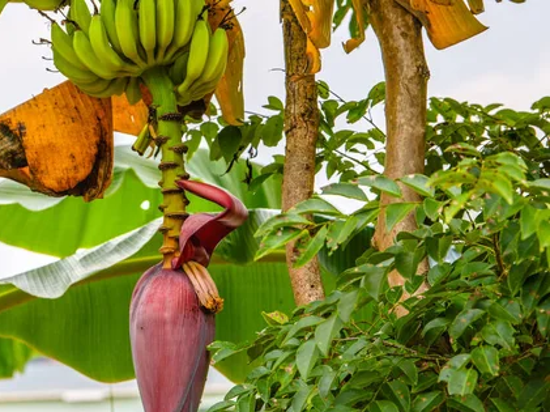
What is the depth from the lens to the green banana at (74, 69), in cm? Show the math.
Opposite edges: (51, 50), (99, 78)
True span across the view ≈ 7.5 cm
Apparent span = √((99 − 51)² + (78 − 50)²) = 56 px
Focal length ≈ 1990 px
Distance = focal length × true span / apparent span = 1990 × 7.5 / 56 = 266.5 cm
